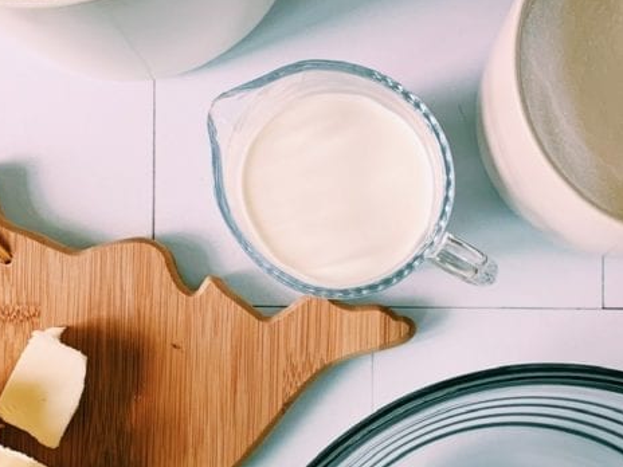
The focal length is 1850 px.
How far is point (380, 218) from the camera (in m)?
0.730
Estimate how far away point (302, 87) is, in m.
0.731
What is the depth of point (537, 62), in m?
0.683
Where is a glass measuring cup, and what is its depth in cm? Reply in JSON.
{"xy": [337, 180], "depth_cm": 73.4}
